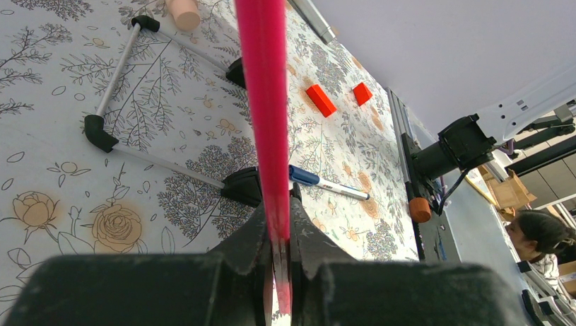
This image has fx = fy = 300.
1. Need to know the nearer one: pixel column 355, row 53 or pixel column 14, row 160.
Pixel column 14, row 160
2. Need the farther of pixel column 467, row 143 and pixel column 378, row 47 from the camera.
Pixel column 378, row 47
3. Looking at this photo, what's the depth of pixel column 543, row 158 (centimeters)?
379.5 cm
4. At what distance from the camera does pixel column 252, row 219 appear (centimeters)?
11.1 cm
